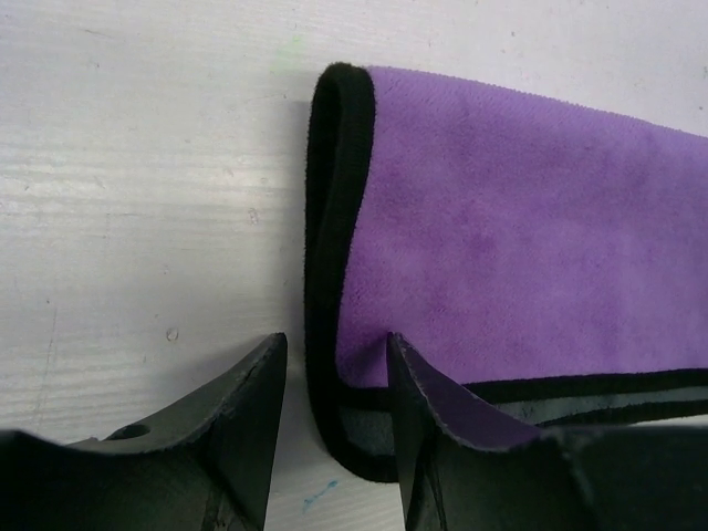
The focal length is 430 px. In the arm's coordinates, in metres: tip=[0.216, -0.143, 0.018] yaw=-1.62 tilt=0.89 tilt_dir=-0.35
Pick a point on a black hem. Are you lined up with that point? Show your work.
Black hem: pixel (329, 354)
Spot straight below the gripper: (337, 340)
Gap right in the picture ≈ -0.003 m
Gap up in the picture ≈ -0.004 m
Picture right, in the arm's axes = (cos(yaw), sin(yaw)) = (cos(-1.62), sin(-1.62)) = (-0.049, -0.999)
Picture up, in the arm's axes = (-sin(yaw), cos(yaw)) = (0.999, -0.049)
Move = gap right × picture right + gap up × picture up = -0.003 × (-0.049, -0.999) + (-0.004) × (0.999, -0.049) = (-0.004, 0.003) m
Goal = tip + move = (0.216, -0.143) + (-0.004, 0.003) = (0.212, -0.140) m
Distance to move = √((-0.004)² + 0.003²) = 0.005 m
Lined up (within 0.02 m)? 0.005 < 0.02, so yes
